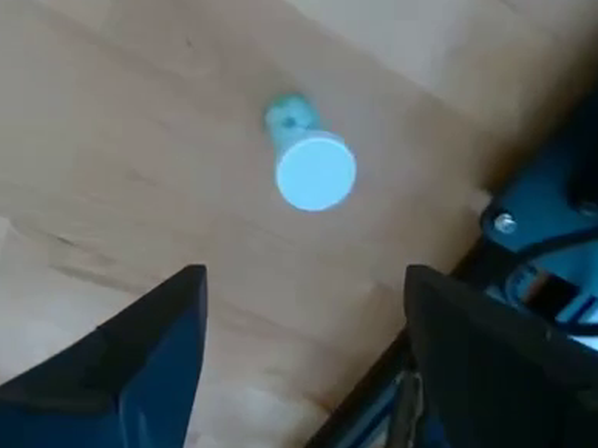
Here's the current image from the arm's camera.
Measured at the fingertips, my distance to the white cap at (317, 161) is 5.7 centimetres.
